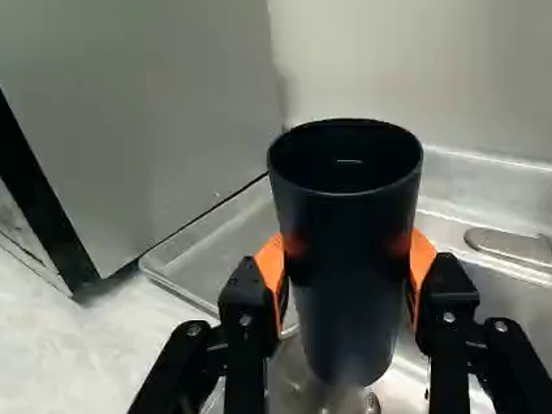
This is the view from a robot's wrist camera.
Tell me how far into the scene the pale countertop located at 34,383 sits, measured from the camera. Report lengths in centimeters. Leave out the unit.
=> 34.4
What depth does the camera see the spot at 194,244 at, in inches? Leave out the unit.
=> 18.6
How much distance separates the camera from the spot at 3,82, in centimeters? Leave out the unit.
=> 28.4
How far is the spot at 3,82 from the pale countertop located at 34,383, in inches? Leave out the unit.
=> 10.5
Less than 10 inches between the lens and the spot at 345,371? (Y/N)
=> Y
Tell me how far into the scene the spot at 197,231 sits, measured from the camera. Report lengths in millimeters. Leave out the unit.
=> 476
